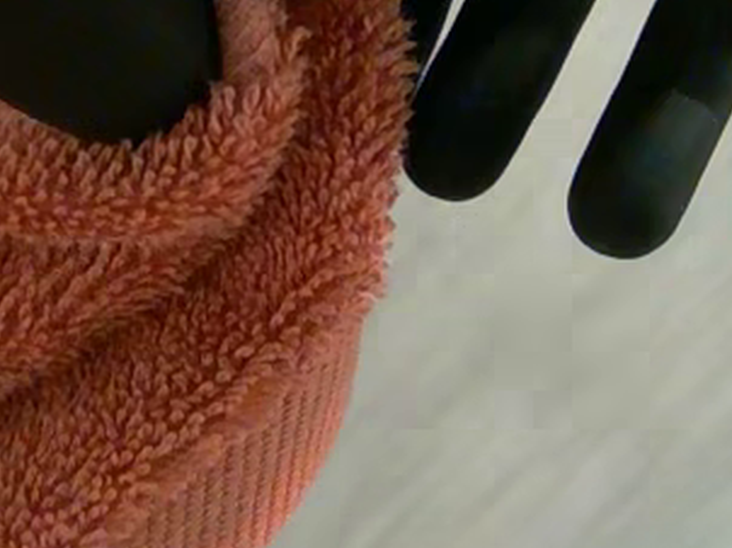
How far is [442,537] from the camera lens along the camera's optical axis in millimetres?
548

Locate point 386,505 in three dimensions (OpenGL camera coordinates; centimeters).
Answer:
(1.1, -13.0, -54.4)

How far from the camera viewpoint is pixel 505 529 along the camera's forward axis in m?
0.56

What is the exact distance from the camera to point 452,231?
0.59 m

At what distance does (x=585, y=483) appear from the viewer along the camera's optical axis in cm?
57.6

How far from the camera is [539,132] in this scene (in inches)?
24.51

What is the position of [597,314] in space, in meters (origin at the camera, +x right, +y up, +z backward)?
(0.144, -0.024, -0.603)

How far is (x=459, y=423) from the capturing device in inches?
22.27

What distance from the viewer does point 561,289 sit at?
0.60 meters

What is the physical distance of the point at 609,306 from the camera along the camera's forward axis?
0.61m

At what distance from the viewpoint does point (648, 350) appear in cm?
60.6
